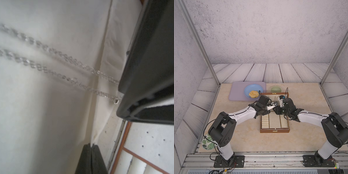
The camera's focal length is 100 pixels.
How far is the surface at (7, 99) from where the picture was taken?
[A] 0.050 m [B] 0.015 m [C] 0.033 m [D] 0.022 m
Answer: [A]
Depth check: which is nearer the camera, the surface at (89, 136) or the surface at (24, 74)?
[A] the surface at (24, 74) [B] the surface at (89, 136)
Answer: [A]
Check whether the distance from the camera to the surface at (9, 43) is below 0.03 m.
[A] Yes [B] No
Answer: [B]
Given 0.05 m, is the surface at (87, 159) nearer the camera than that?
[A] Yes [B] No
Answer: [B]
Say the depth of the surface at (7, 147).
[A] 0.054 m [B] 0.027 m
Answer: [A]
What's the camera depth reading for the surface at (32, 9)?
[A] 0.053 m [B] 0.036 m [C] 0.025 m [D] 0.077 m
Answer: [A]
